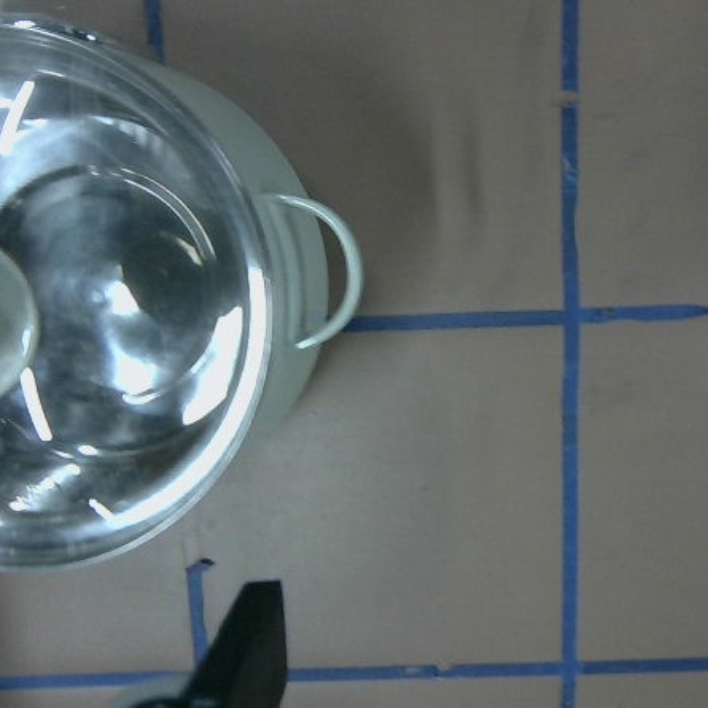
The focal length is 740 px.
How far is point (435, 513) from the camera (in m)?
0.470
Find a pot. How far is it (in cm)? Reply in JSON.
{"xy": [132, 277], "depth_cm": 40.8}
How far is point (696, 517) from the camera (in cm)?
46.9
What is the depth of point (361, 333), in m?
0.452
